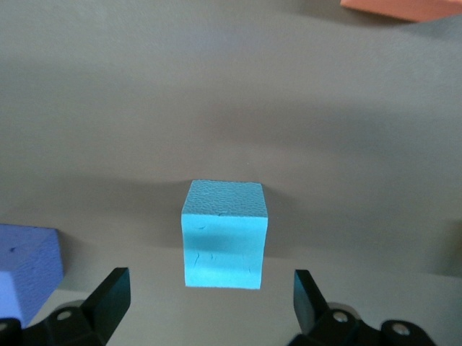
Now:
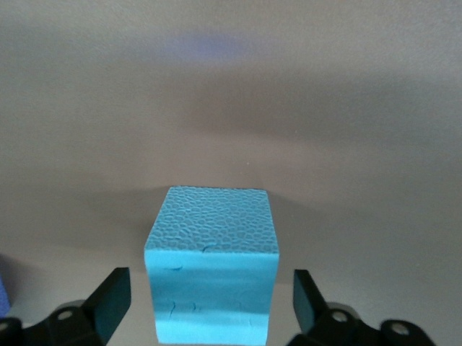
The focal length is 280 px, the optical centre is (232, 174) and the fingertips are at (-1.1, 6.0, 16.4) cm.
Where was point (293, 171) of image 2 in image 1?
[280, 169]
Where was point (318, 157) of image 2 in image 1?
[298, 160]
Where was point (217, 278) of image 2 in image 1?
[227, 235]
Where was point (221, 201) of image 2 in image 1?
[229, 189]
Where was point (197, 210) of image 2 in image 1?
[213, 194]
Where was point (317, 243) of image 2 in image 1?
[299, 224]
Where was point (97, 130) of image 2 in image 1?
[143, 139]
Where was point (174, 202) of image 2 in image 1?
[196, 189]
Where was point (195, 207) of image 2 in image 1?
[212, 192]
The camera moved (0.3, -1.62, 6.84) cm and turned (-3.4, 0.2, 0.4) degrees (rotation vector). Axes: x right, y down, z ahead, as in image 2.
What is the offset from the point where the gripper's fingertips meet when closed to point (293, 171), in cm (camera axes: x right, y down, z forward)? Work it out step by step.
In image 1: (280, 169)
Lens distortion: small
With the camera's turn undone = (280, 169) rotated by (3.4, -0.2, -0.4) degrees = (279, 152)
Disparity in y = 152 - 171 = -19 px
Pixels from centre = 152 - 174 = -22 px
Depth = (focal length * move down - pixels from centre * move ahead) / disparity = (280 * (-1.62) - (-22) * 6.84) / (-19) = (-453.6 - (-150.48)) / (-19) = -303.12 / (-19) = 16.0 cm
Right of the camera = (x - centre x) * depth / focal length = (293 - 232) * 16.0 / 280 = 3.5 cm
Down from the camera = (y - centre y) * depth / focal length = (171 - 174) * 16.0 / 280 = -0.2 cm
From the fingertips = (right, down, depth) - fingertips = (3.5, -0.2, 16.0) - (-1.1, 6.0, 16.4) = (4.6, -6.2, -0.4) cm
Would the fingertips close on that exact spot? no
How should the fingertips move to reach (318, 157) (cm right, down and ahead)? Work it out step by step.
In image 1: (298, 160)
Lens distortion: small
With the camera's turn undone = (298, 160) rotated by (3.4, -0.2, -0.4) degrees = (297, 143)
Disparity in x = 297 - 318 = -21 px
Pixels from centre = 297 - 232 = 65 px
Depth = (focal length * move right - pixels from centre * move ahead) / disparity = (280 * 0.3 - 65 * 6.84) / (-21) = (84 - 444.6) / (-21) = -360.6 / (-21) = 17.2 cm
Right of the camera = (x - centre x) * depth / focal length = (318 - 232) * 17.2 / 280 = 5.3 cm
Down from the camera = (y - centre y) * depth / focal length = (157 - 174) * 17.2 / 280 = -1.0 cm
From the fingertips = (right, down, depth) - fingertips = (5.3, -1.0, 17.2) - (-1.1, 6.0, 16.4) = (6.4, -7.0, 0.8) cm
Would the fingertips close on that exact spot? no
